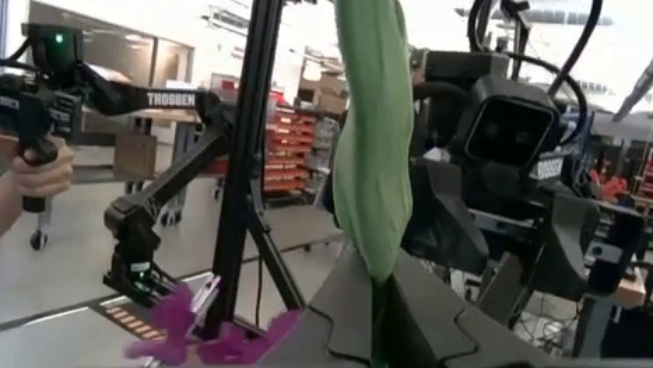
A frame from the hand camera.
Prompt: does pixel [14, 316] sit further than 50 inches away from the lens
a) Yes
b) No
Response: a

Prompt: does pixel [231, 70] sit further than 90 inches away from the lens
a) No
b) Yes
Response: b

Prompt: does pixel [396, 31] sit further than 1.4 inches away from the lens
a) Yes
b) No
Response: a

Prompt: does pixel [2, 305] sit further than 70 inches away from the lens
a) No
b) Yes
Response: b

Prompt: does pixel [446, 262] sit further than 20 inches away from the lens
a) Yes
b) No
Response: b

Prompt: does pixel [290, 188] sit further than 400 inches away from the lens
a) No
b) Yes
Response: a

